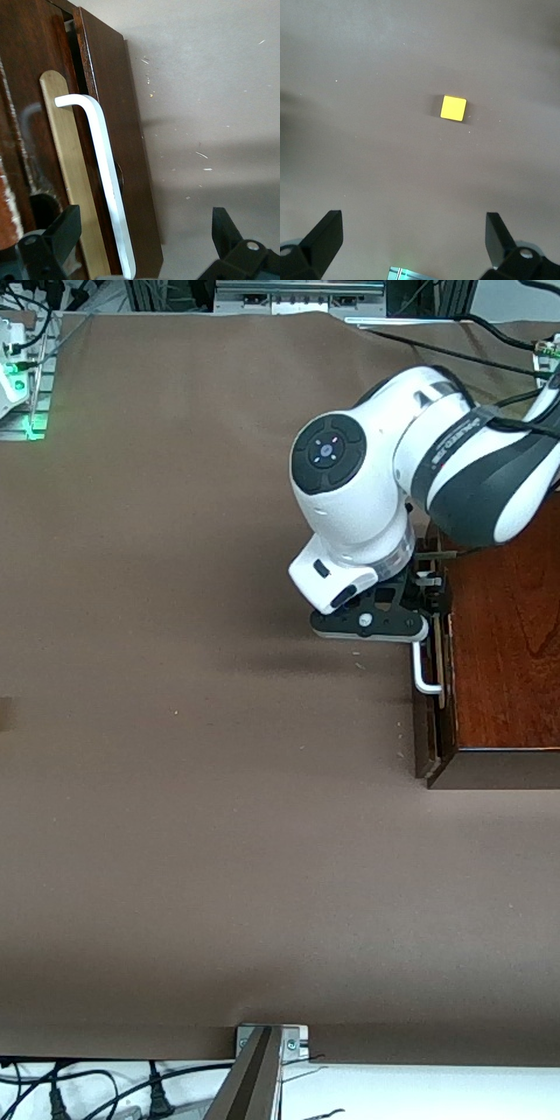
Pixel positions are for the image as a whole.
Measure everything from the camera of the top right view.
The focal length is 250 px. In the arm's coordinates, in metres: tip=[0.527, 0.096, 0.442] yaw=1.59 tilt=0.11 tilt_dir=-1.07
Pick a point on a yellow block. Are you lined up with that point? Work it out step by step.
Yellow block: at (453, 108)
Spot straight below the gripper: (443, 123)
Error right in the picture: about 0.025 m
Error up in the picture: about 0.040 m
Picture right, in the arm's axes = (cos(yaw), sin(yaw)) = (cos(1.59), sin(1.59)) = (-0.019, 1.000)
Picture up, in the arm's axes = (-sin(yaw), cos(yaw)) = (-1.000, -0.019)
Move = error right * picture right + error up * picture up = 0.025 * (-0.019, 1.000) + 0.040 * (-1.000, -0.019) = (-0.040, 0.024) m
Goal = tip + move = (0.527, 0.096) + (-0.040, 0.024) = (0.487, 0.120) m
Length of the move = sqrt((-0.040)^2 + 0.024^2) = 0.047 m
Lined up (within 0.02 m)? 0.047 >= 0.02, so no
